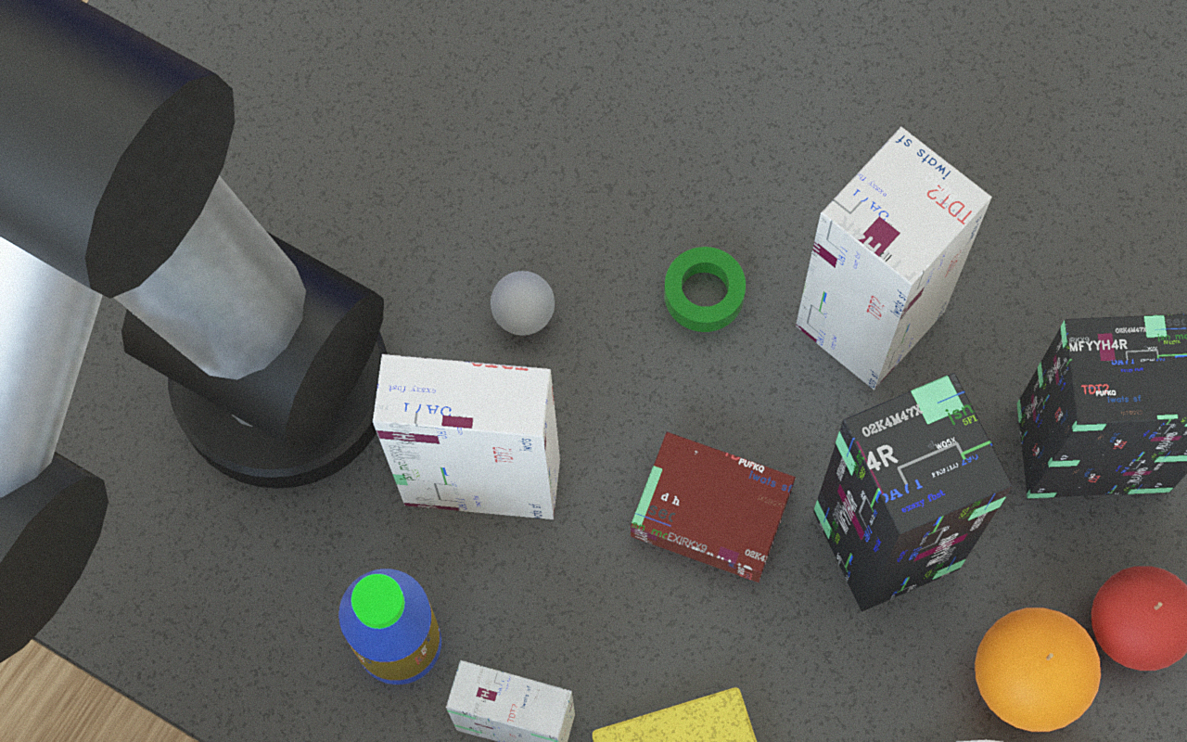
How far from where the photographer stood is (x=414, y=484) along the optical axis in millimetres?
1350

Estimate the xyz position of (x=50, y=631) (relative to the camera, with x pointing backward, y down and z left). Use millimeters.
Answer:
(-1382, 168, 351)

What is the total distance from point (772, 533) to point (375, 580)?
0.875 feet

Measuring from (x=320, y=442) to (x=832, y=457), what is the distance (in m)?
0.34

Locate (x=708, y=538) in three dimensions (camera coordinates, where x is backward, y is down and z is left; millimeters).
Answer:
(-1366, 107, -73)

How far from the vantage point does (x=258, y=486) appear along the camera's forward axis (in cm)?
140.5

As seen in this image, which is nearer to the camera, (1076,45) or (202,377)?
(202,377)

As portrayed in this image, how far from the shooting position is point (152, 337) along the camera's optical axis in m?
1.28

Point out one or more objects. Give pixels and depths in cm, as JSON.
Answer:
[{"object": "bottle", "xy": [390, 626], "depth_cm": 126.6}, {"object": "box", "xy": [469, 435], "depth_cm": 123.4}]

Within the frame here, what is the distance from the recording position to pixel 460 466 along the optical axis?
51.20 inches

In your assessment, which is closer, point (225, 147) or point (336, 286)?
point (225, 147)

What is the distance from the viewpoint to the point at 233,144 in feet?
4.89

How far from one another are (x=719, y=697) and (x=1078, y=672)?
0.22 m

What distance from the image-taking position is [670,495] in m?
1.38

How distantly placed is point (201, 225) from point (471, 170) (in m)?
0.45

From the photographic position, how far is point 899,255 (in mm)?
1244

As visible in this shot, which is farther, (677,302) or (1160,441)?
(677,302)

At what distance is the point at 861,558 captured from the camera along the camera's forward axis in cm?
130.9
